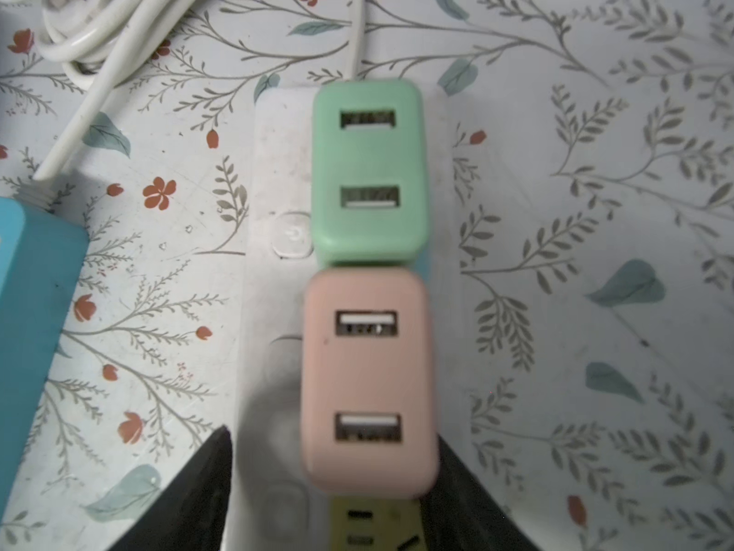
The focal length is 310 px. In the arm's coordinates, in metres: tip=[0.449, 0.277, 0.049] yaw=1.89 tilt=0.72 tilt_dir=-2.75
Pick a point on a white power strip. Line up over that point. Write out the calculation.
White power strip: pixel (279, 511)
Where the gripper would land: (322, 445)
Offset right in the image: about -0.014 m
Offset up in the image: about -0.020 m
Image right, in the arm's axes = (cos(yaw), sin(yaw)) = (cos(1.89), sin(1.89)) = (-0.314, 0.949)
Image up, in the arm's axes = (-sin(yaw), cos(yaw)) = (-0.949, -0.314)
Move = offset right * image right + offset up * image up = -0.014 * (-0.314, 0.949) + (-0.020) * (-0.949, -0.314) = (0.023, -0.007) m
Target = tip + move = (0.449, 0.277) + (0.023, -0.007) = (0.472, 0.270) m
Distance to move = sqrt(0.023^2 + (-0.007)^2) = 0.024 m
Lined up already (within 0.02 m)? 0.024 >= 0.02, so no
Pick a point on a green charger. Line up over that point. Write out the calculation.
Green charger: pixel (370, 211)
Where the gripper would land: (322, 445)
Offset right in the image: about 0.012 m
Offset up in the image: about 0.052 m
Image right, in the arm's axes = (cos(yaw), sin(yaw)) = (cos(1.89), sin(1.89)) = (-0.314, 0.949)
Image up, in the arm's axes = (-sin(yaw), cos(yaw)) = (-0.949, -0.314)
Move = offset right * image right + offset up * image up = 0.012 * (-0.314, 0.949) + 0.052 * (-0.949, -0.314) = (-0.053, -0.005) m
Target = tip + move = (0.449, 0.277) + (-0.053, -0.005) = (0.396, 0.272) m
Distance to move = sqrt((-0.053)^2 + (-0.005)^2) = 0.053 m
Lined up already (within 0.02 m)? 0.053 >= 0.02, so no
